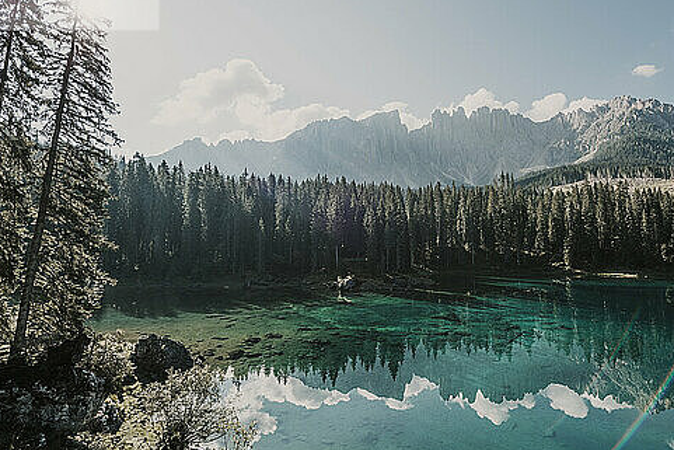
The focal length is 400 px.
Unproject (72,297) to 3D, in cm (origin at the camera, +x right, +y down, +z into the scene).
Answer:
(-1235, 340, 2024)

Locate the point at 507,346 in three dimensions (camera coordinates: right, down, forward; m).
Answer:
(16.62, 11.75, 38.12)

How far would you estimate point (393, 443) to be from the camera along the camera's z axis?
65.7ft

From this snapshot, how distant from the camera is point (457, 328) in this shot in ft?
150

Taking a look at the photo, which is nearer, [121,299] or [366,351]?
[366,351]

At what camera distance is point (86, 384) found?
17.0 metres

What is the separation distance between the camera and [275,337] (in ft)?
138

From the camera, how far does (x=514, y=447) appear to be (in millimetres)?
19077

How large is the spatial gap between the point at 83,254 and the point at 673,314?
216ft

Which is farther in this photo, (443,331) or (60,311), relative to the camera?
(443,331)

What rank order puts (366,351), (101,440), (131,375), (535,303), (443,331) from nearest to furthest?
1. (101,440)
2. (131,375)
3. (366,351)
4. (443,331)
5. (535,303)

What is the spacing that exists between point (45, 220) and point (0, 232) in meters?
1.72

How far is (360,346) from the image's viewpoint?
3869cm

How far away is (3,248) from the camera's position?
64.0 feet

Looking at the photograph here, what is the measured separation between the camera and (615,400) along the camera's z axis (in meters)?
25.0

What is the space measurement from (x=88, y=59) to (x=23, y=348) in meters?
13.1

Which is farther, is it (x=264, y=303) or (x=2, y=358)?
(x=264, y=303)

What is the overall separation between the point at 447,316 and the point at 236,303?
3290cm

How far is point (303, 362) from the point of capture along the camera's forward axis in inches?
1329

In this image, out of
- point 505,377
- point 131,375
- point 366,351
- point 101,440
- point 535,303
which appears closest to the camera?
point 101,440

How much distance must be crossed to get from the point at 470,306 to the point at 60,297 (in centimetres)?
5265

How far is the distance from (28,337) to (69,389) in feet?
18.1

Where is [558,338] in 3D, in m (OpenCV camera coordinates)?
(23.21, 11.84, 40.75)
